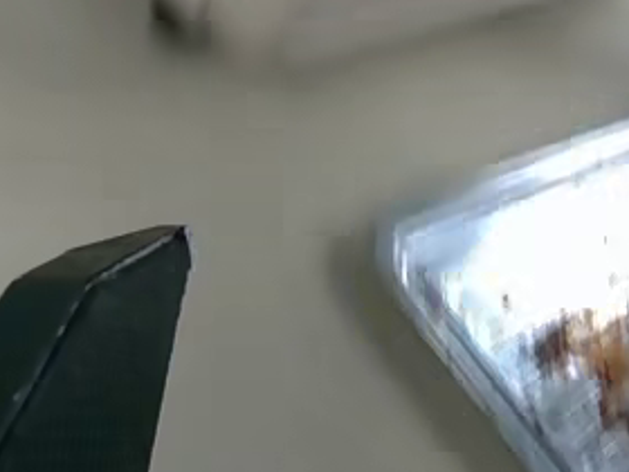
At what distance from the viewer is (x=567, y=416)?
22.6 centimetres

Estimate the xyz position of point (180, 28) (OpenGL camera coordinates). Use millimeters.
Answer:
(-36, 57, -247)

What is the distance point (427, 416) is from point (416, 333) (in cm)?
2.3

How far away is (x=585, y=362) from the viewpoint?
0.243 m

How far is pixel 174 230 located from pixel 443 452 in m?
0.122

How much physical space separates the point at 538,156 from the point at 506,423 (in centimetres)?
11.3

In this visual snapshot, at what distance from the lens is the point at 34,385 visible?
0.223ft

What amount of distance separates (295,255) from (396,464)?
55mm

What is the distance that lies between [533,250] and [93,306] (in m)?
0.208

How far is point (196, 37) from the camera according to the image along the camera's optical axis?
248mm

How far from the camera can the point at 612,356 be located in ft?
0.825

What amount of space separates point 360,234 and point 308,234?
1.6 centimetres

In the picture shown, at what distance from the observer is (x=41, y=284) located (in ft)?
0.262

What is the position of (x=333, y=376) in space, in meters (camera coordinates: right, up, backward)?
(0.005, -0.032, -0.202)

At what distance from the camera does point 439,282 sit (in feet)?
0.770

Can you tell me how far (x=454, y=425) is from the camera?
0.681 ft

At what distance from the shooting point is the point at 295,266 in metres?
0.216

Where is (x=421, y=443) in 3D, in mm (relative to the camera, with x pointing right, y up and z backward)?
(24, -47, -201)
